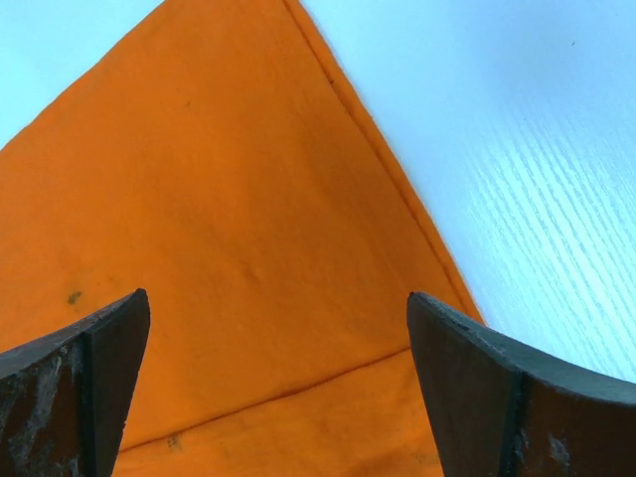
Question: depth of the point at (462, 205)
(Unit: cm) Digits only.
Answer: 20.3

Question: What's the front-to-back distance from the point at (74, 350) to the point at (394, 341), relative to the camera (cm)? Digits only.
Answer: 12.4

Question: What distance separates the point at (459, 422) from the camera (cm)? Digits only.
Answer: 10.7

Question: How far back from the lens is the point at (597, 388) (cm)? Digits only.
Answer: 7.4

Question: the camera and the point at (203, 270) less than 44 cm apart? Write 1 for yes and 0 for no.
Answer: 1

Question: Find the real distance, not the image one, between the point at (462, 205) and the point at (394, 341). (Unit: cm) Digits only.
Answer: 7.3

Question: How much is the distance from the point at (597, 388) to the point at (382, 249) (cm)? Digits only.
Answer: 14.1

